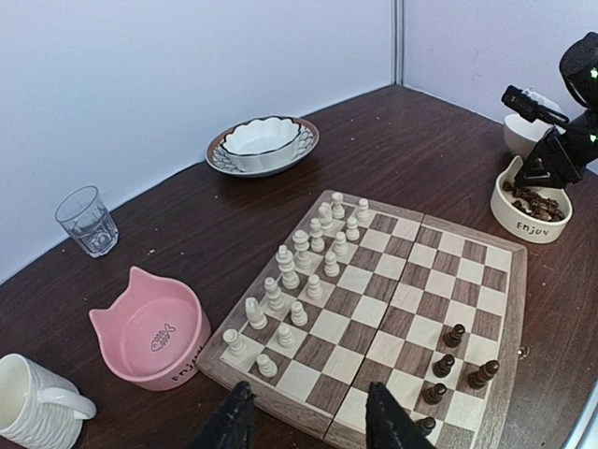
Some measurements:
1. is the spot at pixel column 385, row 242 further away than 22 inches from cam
No.
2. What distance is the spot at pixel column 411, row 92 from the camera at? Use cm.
Somewhere near 75.7 centimetres.
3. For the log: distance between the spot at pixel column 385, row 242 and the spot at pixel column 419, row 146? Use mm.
About 286 millimetres apart.
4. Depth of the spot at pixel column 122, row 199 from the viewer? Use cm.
About 54.2 centimetres.
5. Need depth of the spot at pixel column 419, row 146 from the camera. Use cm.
Maybe 55.2 centimetres.
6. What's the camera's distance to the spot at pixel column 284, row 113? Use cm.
Around 68.2 centimetres.
